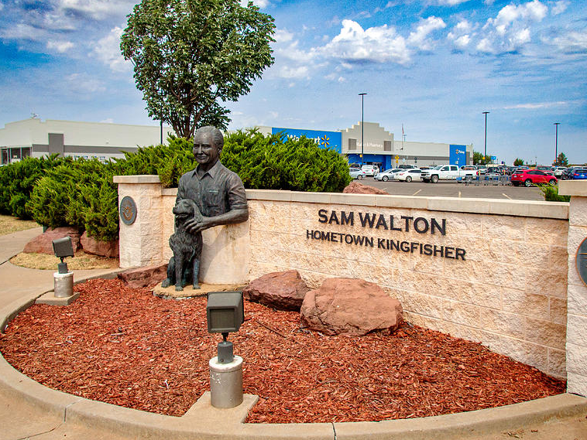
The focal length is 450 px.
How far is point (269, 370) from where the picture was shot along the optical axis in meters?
4.15

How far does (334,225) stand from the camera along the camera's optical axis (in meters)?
6.01

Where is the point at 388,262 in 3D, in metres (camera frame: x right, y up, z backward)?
(1.15, -0.52, -5.44)

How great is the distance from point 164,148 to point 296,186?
116 inches

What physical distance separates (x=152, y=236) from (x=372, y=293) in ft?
15.3

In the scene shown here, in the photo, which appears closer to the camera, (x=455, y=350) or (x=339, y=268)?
(x=455, y=350)

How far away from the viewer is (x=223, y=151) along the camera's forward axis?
8.03m

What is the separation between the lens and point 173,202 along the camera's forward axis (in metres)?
8.14

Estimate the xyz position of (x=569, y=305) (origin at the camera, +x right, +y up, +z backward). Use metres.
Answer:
(2.25, -0.70, -3.61)

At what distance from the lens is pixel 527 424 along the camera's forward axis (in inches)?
130

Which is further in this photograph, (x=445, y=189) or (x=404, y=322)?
(x=445, y=189)

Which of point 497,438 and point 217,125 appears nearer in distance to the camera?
point 497,438

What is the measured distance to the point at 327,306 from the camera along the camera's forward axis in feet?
16.3

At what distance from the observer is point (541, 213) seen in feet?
13.4

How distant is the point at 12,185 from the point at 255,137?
37.2ft

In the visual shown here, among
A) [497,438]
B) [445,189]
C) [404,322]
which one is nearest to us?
[497,438]

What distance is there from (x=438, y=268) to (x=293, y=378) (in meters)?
2.07

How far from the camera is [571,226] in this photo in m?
3.56

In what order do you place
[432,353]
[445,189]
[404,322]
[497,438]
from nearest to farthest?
1. [497,438]
2. [432,353]
3. [404,322]
4. [445,189]

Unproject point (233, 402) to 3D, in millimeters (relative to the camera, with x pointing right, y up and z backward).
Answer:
(-446, -1366, -3413)

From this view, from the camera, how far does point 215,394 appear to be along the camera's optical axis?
3407 millimetres

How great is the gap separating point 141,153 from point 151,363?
5.97 m

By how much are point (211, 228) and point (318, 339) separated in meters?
2.85
